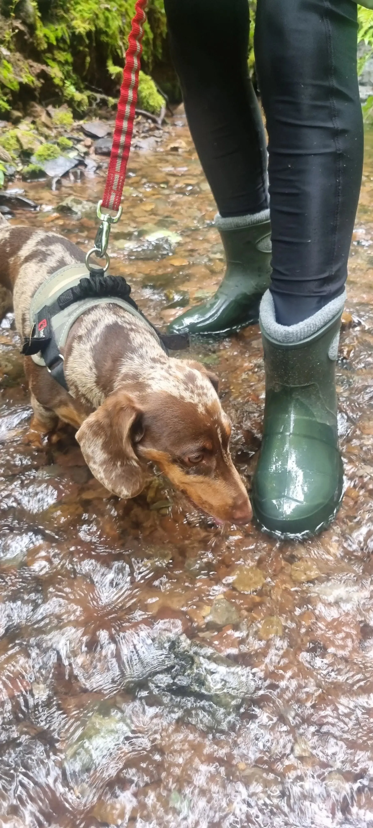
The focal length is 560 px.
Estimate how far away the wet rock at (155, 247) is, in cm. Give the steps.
Edge pixels: (124, 249), (180, 240)
True span ≈ 13.2 cm
Span in the image = √((180 - 124)² + (249 - 240)²) = 57 px
Depth = focal length · true span / span in the image = 560 · 13.2 / 57 = 129.7 cm
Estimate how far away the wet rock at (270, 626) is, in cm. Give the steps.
Edge pixels: (259, 628), (282, 628)
True span ≈ 2.4 cm
Span in the image = 282 - 259 = 23 px
Depth = focal length · true span / span in the image = 560 · 2.4 / 23 = 58.4 cm
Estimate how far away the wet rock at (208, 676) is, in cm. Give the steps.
Edge pixels: (163, 645), (254, 681)
True span ≈ 9.4 cm
Span in the image = √((254 - 163)² + (681 - 645)²) = 98 px
Depth = focal length · true span / span in the image = 560 · 9.4 / 98 = 53.7 cm
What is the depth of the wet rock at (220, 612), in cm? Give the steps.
Edge pixels: (204, 619), (239, 619)
True span ≈ 3.6 cm
Span in the image = 239 - 204 = 35 px
Depth = focal length · true span / span in the image = 560 · 3.6 / 35 = 57.6 cm
